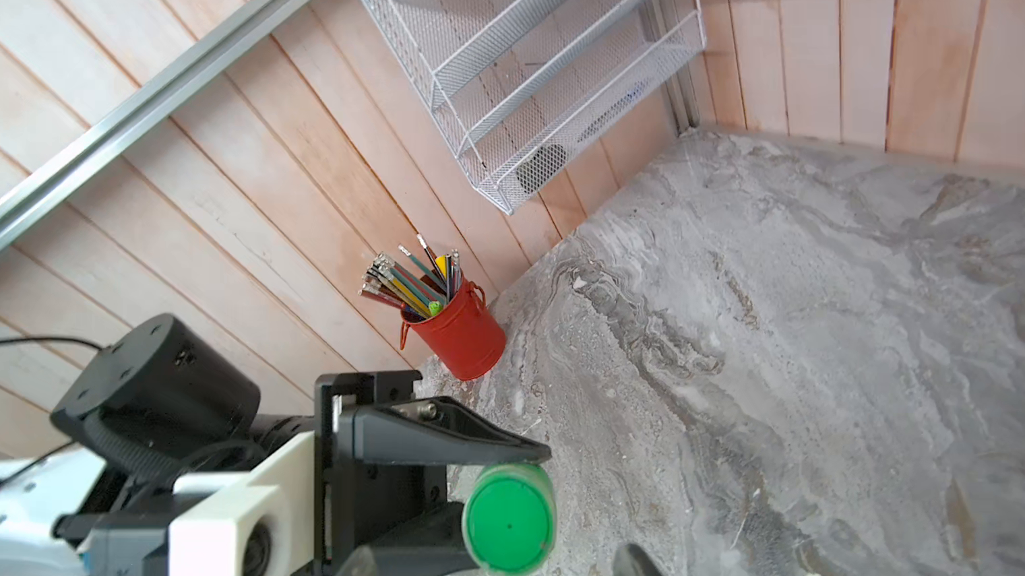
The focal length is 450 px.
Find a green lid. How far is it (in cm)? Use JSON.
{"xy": [509, 527], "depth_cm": 15.9}
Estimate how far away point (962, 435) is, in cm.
31.8
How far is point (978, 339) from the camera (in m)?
0.35
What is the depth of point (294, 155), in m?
0.57
